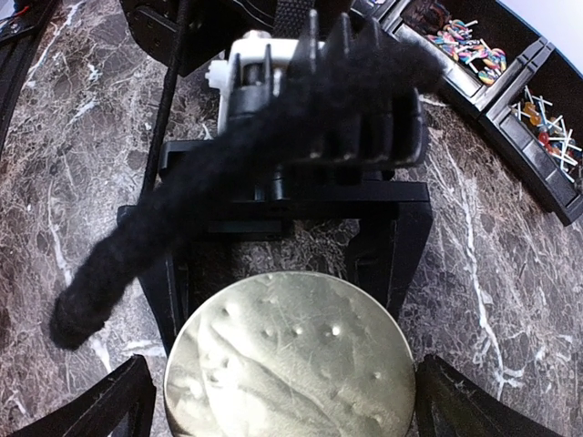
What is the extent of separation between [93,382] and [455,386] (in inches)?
6.75

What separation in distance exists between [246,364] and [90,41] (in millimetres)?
328

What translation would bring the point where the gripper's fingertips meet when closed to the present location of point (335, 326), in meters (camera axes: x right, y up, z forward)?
(0.017, 0.017, 0.002)

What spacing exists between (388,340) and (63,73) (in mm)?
323

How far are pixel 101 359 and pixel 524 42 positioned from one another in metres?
0.482

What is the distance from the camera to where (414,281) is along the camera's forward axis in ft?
0.590

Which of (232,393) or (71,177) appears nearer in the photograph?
(232,393)

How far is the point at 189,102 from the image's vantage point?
0.216m

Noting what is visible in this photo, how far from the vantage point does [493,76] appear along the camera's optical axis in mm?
270

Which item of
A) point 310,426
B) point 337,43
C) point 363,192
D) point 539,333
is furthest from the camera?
point 539,333

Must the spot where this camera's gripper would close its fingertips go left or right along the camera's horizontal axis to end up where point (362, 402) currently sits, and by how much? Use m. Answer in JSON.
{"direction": "right", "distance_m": 0.024}

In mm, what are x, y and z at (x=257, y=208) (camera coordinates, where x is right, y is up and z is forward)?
(-11, 5, 138)

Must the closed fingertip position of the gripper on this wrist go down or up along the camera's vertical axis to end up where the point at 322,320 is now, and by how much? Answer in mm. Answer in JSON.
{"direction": "up", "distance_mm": 19}

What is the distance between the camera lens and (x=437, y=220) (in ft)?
0.652

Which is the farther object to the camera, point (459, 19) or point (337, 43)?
point (459, 19)

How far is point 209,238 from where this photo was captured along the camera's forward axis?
0.172m

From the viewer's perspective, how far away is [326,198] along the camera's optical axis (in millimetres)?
118

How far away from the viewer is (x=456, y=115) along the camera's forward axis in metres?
0.247

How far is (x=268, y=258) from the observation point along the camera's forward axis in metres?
0.176

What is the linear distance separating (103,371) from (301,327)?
12.3 cm

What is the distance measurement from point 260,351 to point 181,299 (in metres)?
0.045

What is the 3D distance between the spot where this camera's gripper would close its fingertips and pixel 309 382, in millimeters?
10

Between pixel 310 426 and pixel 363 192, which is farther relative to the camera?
pixel 363 192

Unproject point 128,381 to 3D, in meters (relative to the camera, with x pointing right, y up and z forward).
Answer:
(-0.047, -0.049, 0.078)

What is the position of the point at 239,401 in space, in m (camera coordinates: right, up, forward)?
(-0.013, -0.056, 0.083)

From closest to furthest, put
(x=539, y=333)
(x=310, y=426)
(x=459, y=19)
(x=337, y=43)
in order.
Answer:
(x=337, y=43) < (x=310, y=426) < (x=539, y=333) < (x=459, y=19)

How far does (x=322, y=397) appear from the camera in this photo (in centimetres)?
8.5
